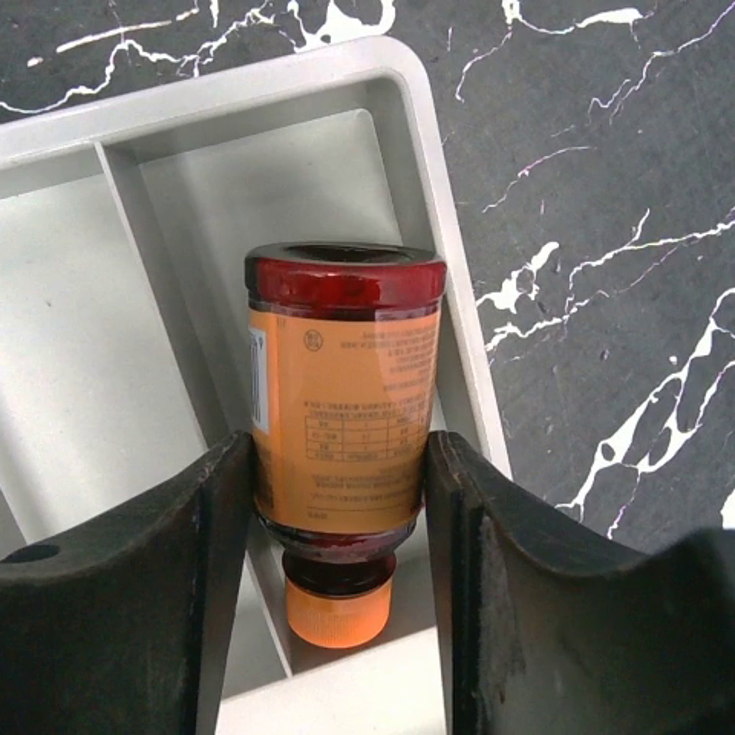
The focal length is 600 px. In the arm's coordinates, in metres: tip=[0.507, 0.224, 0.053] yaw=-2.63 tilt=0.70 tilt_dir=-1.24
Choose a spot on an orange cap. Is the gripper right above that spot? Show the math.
Orange cap: pixel (328, 620)
Where the gripper would land: (342, 441)
Gap right in the image ≈ -0.005 m
Gap up in the image ≈ -0.042 m
Image right, in the arm's axes = (cos(yaw), sin(yaw)) = (cos(-2.63), sin(-2.63)) = (-0.872, -0.490)
Image up, in the arm's axes = (-sin(yaw), cos(yaw)) = (0.490, -0.872)
Move = gap right × image right + gap up × image up = -0.005 × (-0.872, -0.490) + (-0.042) × (0.490, -0.872) = (-0.016, 0.039) m
Goal = tip + move = (0.507, 0.224) + (-0.016, 0.039) = (0.491, 0.263) m
Distance to move = √((-0.016)² + 0.039²) = 0.042 m
Lined up (within 0.02 m)? 0.042 ≥ 0.02, so no
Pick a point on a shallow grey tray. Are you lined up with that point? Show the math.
Shallow grey tray: pixel (65, 299)
Where the gripper would land: (342, 441)
Gap right in the image ≈ -0.071 m
Gap up in the image ≈ 0.033 m
Image right, in the arm's axes = (cos(yaw), sin(yaw)) = (cos(-2.63), sin(-2.63)) = (-0.872, -0.490)
Image up, in the arm's axes = (-sin(yaw), cos(yaw)) = (0.490, -0.872)
Move = gap right × image right + gap up × image up = -0.071 × (-0.872, -0.490) + 0.033 × (0.490, -0.872) = (0.078, 0.006) m
Goal = tip + move = (0.507, 0.224) + (0.078, 0.006) = (0.585, 0.230) m
Distance to move = √(0.078² + 0.006²) = 0.078 m
Lined up (within 0.02 m)? 0.078 ≥ 0.02, so no
